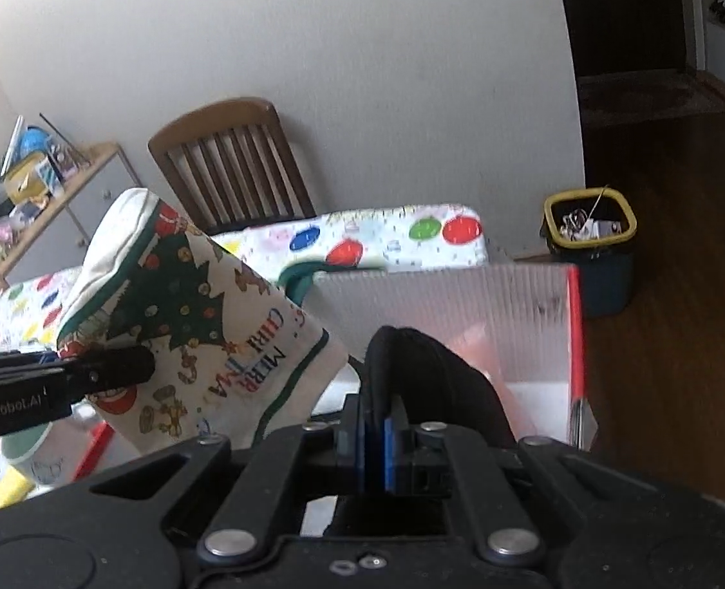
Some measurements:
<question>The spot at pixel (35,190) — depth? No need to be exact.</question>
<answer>From where the picture was taken, the spot at pixel (35,190) is about 42 inches away.</answer>
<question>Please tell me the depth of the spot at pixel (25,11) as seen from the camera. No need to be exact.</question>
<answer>Looking through the camera, the spot at pixel (25,11) is about 38 inches away.</answer>
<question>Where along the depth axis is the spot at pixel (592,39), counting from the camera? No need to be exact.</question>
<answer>The picture puts the spot at pixel (592,39) at a depth of 86 inches.</answer>
